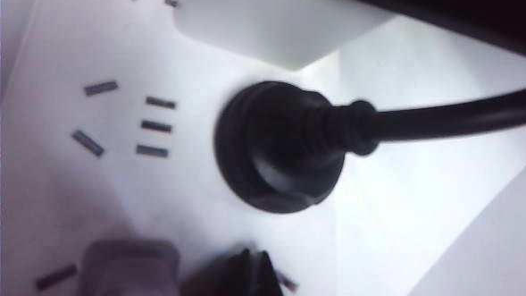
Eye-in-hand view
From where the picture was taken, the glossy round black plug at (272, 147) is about 10 centimetres away.
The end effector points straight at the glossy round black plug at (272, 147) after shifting 0 centimetres to the right and 2 centimetres up.
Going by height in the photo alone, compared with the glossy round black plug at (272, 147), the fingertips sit lower.
